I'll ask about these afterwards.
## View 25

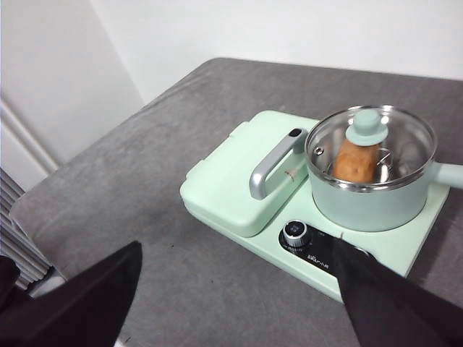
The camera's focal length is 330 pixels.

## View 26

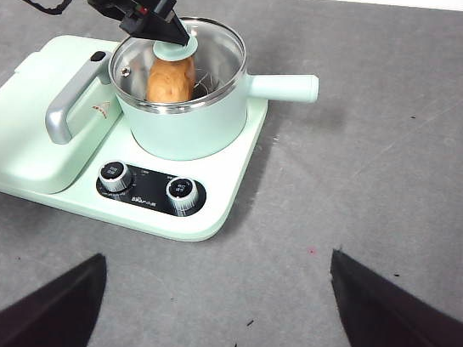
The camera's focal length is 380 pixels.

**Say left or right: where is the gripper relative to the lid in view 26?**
right

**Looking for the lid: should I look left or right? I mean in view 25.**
right

